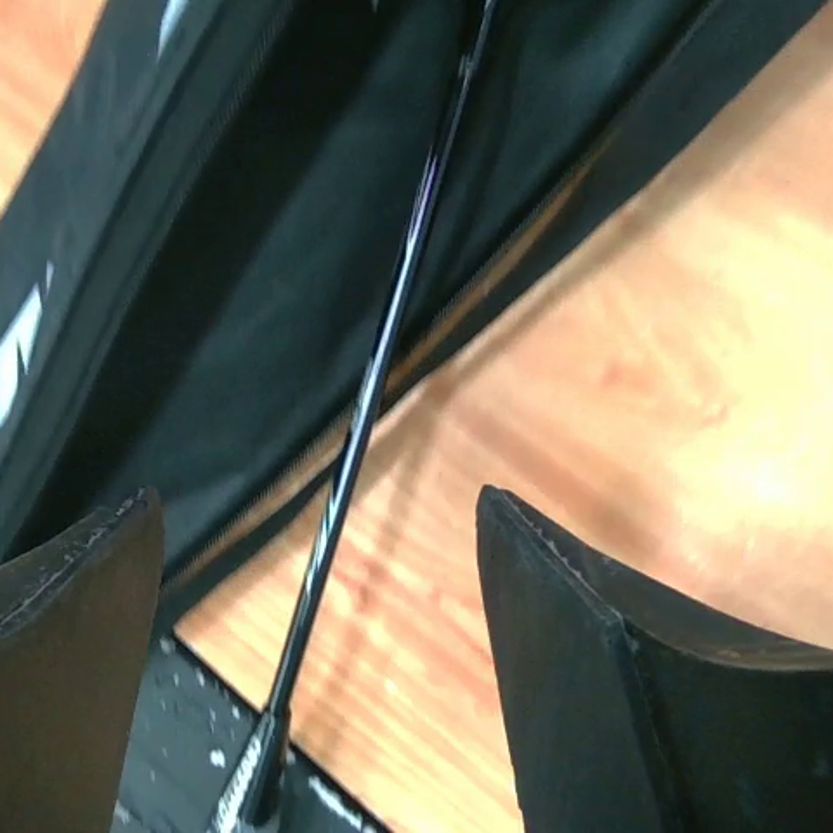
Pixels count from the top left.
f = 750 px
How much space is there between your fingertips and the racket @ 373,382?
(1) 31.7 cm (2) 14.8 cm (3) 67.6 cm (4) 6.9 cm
(4)
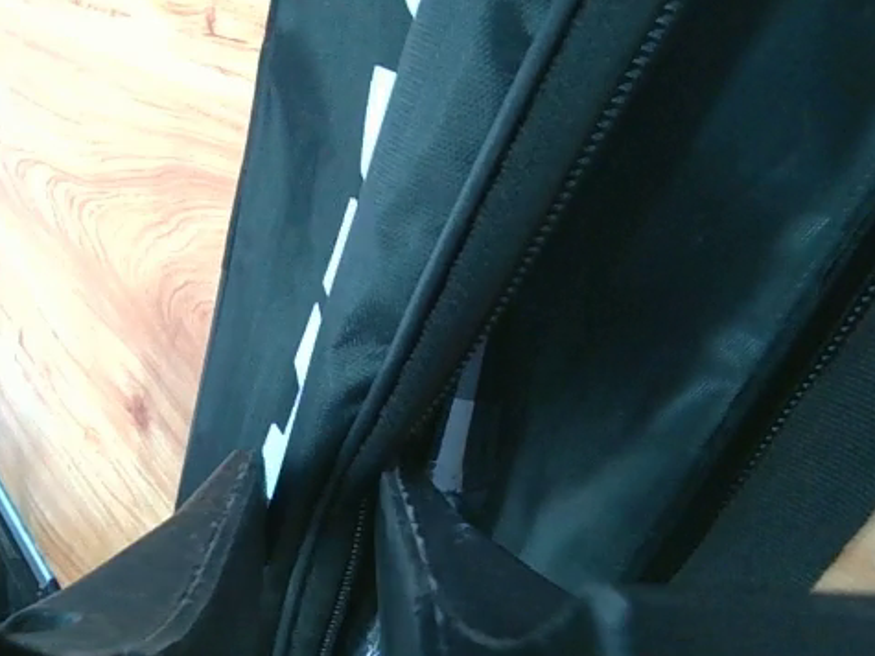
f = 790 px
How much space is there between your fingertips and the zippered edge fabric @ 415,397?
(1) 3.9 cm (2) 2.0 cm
(1)
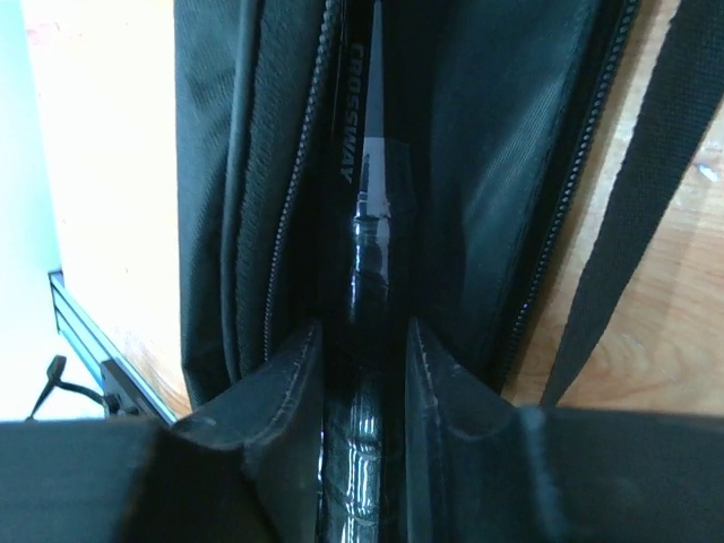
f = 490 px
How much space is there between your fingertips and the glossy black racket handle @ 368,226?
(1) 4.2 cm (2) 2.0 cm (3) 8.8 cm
(1)
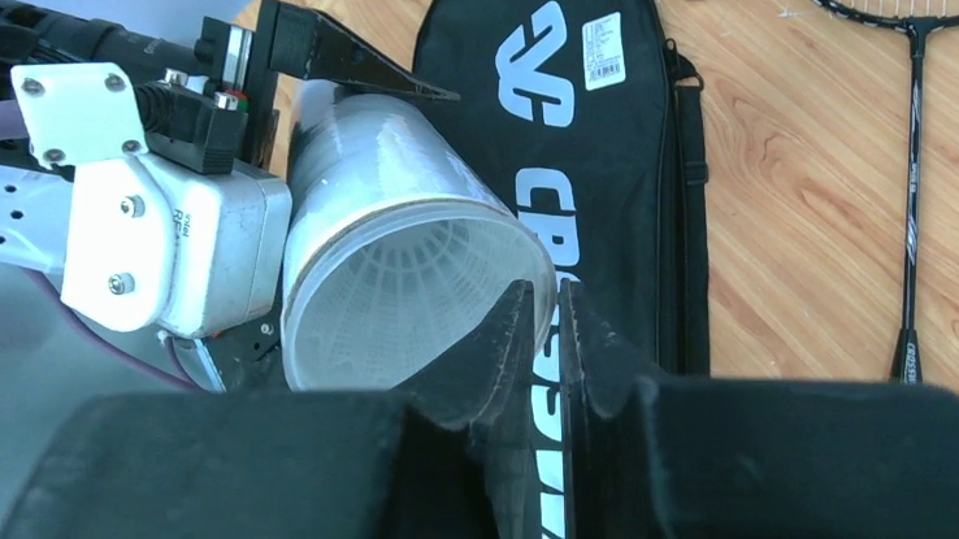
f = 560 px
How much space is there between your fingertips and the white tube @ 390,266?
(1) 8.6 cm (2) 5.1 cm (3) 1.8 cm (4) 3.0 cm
(2)
